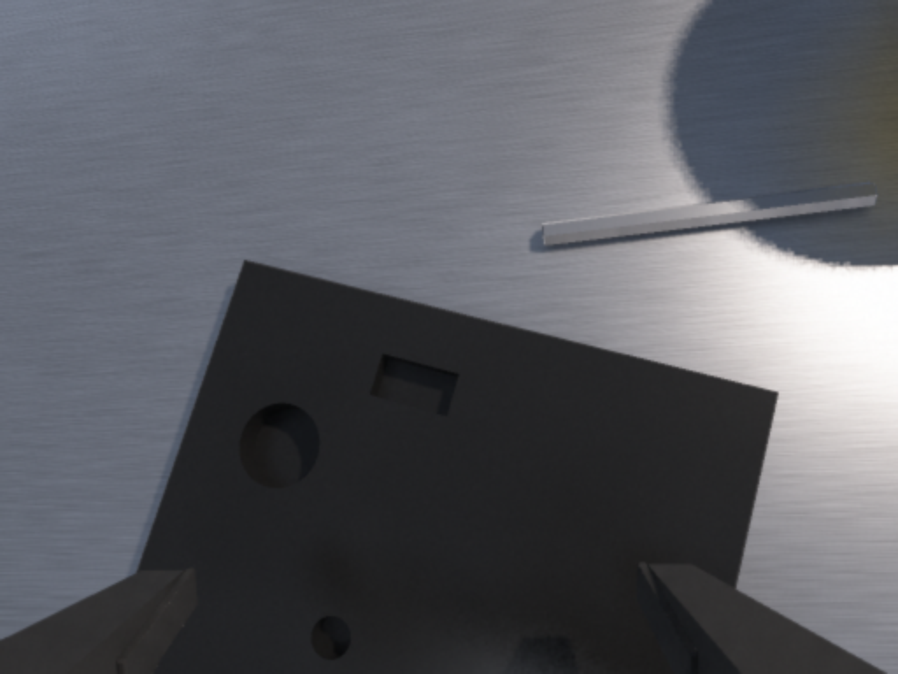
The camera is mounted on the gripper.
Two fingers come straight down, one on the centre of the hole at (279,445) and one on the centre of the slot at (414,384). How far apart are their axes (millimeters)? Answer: 35
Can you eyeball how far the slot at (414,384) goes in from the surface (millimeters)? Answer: 6
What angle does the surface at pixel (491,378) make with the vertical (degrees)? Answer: 90
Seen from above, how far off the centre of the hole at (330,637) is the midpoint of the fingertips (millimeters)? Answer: 30
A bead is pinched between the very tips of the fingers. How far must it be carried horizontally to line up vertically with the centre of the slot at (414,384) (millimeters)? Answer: 41
